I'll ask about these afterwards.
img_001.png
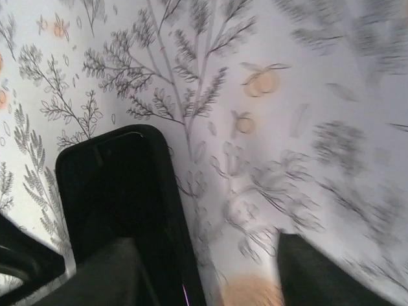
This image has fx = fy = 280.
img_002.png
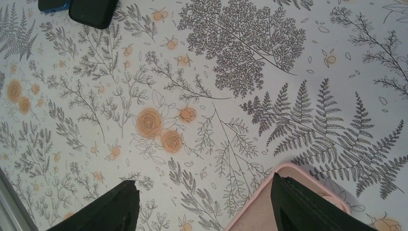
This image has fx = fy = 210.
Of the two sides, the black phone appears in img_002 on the left.
